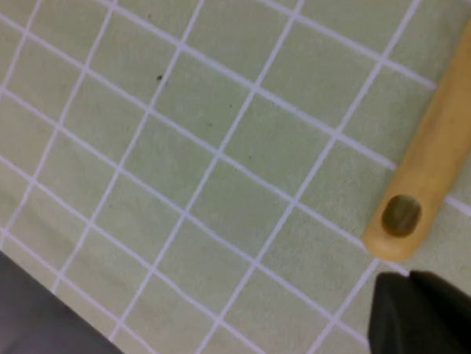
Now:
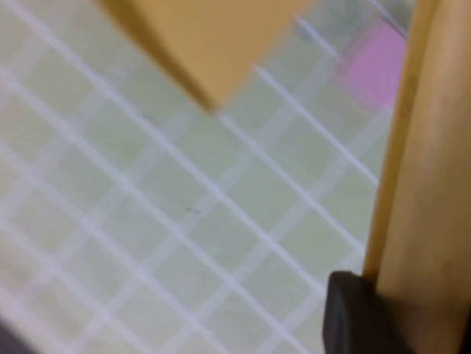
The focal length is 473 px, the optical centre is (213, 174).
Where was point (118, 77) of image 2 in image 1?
out of view
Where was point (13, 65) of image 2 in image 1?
out of view
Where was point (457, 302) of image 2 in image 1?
on the gripper
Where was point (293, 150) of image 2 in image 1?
out of view
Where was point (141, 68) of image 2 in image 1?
out of view
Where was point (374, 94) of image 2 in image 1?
out of view
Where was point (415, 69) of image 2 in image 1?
moved
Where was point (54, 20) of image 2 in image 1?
out of view
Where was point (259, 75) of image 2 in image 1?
out of view
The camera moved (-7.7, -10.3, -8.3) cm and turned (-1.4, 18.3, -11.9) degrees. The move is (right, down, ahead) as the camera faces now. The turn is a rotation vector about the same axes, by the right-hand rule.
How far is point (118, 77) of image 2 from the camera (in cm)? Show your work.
Match in image 1: out of view, so can't triangulate
Depth: about 30.6 cm
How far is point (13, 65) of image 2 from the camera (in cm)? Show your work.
Match in image 1: out of view, so can't triangulate
Depth: about 30.6 cm
